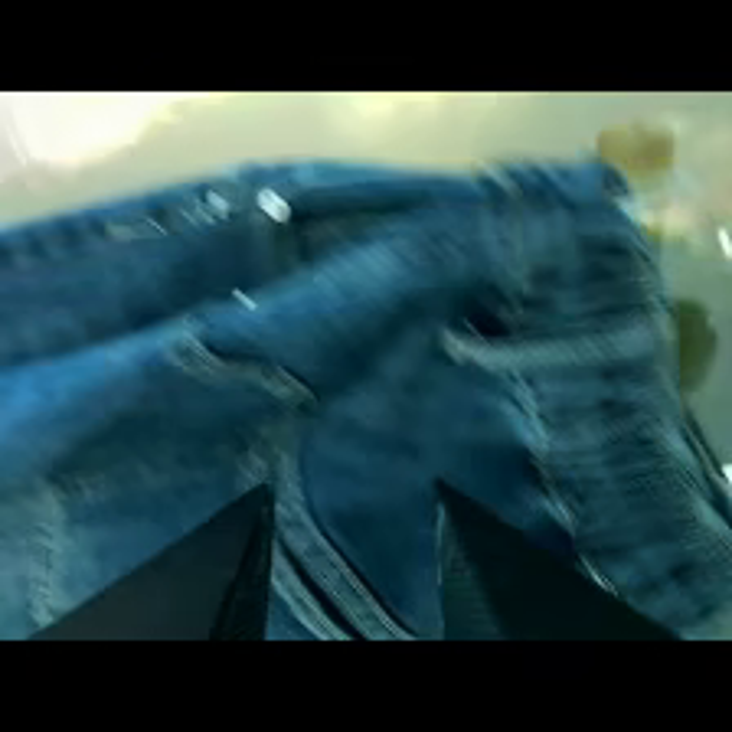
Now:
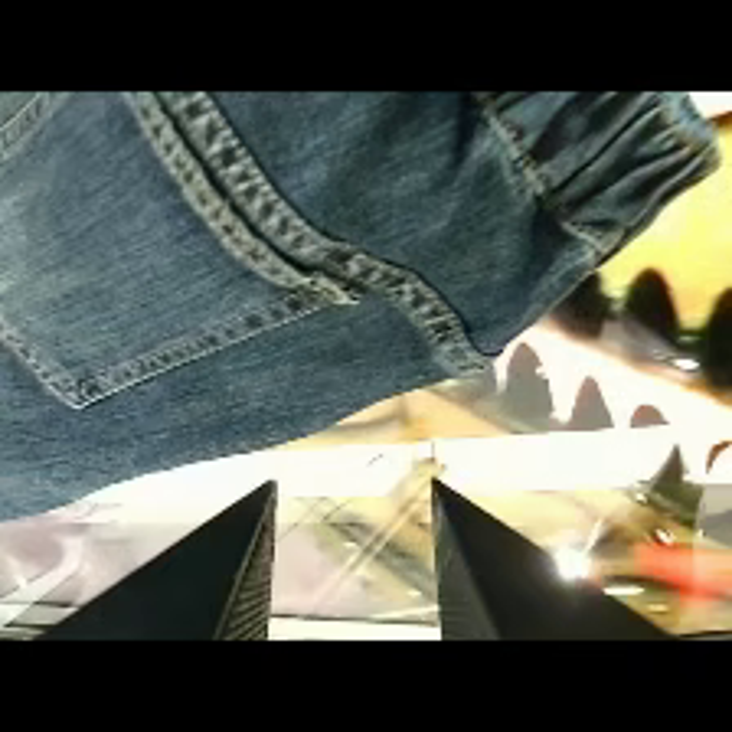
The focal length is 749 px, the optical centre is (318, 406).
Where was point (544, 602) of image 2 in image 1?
on the gripper
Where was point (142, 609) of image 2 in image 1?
on the gripper
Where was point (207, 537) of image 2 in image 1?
on the gripper
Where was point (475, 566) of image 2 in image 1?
on the gripper
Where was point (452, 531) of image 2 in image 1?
on the gripper
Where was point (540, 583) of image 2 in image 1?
on the gripper
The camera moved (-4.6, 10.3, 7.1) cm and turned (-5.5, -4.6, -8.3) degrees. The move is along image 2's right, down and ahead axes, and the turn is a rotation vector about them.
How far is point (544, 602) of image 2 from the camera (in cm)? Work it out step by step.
Same point in image 1: it moves with the camera, so can't triangulate
Depth ≈ 11.0 cm
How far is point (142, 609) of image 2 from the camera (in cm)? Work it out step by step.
Same point in image 1: it moves with the camera, so can't triangulate
Depth ≈ 10.6 cm
